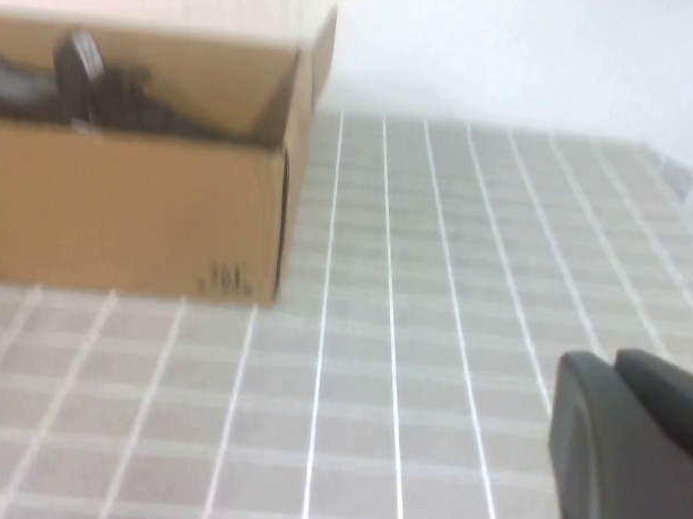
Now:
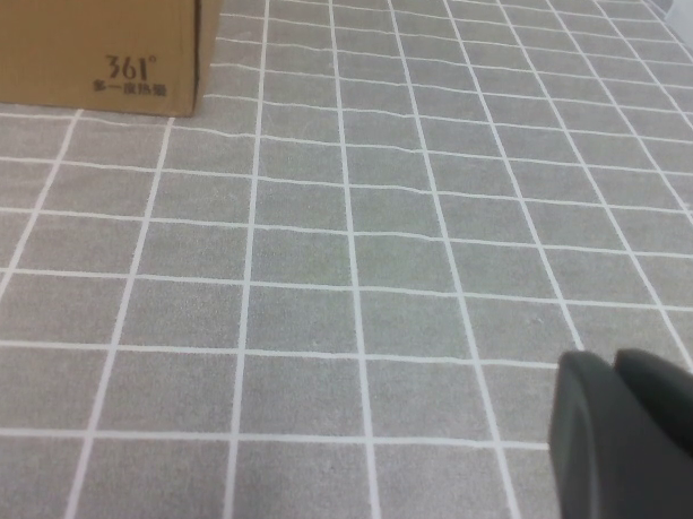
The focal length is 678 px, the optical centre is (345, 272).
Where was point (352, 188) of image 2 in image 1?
[400, 375]
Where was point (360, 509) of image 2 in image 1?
out of view
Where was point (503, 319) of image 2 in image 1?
out of view
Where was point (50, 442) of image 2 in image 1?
out of view
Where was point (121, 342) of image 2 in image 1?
out of view
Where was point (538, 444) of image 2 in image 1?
out of view
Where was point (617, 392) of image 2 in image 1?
on the gripper
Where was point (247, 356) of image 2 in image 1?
out of view
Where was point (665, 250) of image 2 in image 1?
hidden
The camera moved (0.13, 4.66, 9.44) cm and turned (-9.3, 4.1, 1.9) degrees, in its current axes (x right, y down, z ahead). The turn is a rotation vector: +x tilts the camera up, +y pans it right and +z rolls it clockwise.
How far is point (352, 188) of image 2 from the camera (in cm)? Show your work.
In image 1: (400, 375)
Lens distortion: small
Corrected for the turn = (400, 375) rotated by (9.3, -4.1, -1.9) degrees = (352, 263)
Shift in y = 263 - 188 = 75 px
Pixels from centre = 263 - 272 = -9 px
Depth = (focal length * move down - pixels from centre * move ahead) / shift = (678 * 4.66 - (-9) * 9.44) / 75 = (3159.48 - (-84.96)) / 75 = 3244.44 / 75 = 43.3 cm
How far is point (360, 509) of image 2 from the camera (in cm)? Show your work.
In image 1: out of view, so can't triangulate
Depth ~ 27.3 cm
